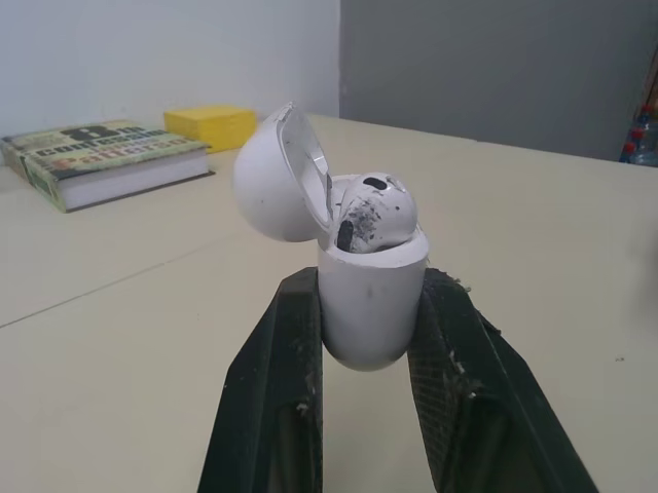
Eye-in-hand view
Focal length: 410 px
depth reading for the surface at 335,40 (millimeters) ... 890
Distance (the surface at 273,160, the surface at 348,77) (millimeters) ... 955
range to the surface at 273,160 (millimeters) ... 66
sensor-to-surface at 346,300 distance (millimeters) ... 73
